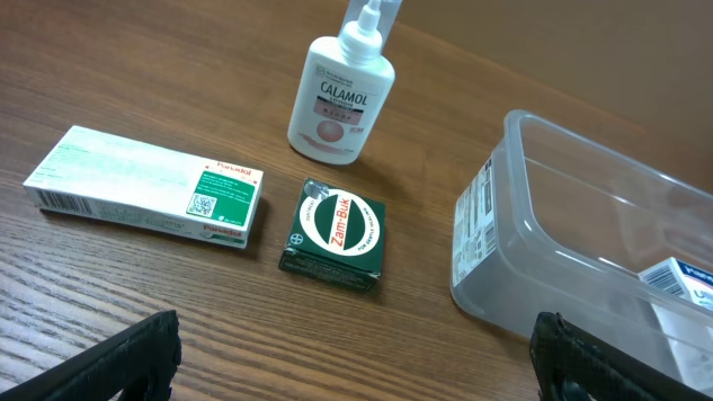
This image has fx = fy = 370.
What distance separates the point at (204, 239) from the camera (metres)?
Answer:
Roughly 0.225 m.
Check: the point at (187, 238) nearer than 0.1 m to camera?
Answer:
nope
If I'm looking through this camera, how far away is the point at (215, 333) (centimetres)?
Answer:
Depth: 20.0 cm.
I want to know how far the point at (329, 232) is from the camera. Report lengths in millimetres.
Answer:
Approximately 235 mm.
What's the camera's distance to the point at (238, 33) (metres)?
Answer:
Depth: 0.393 m.
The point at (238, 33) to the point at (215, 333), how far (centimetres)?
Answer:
That's roughly 32.3 cm.
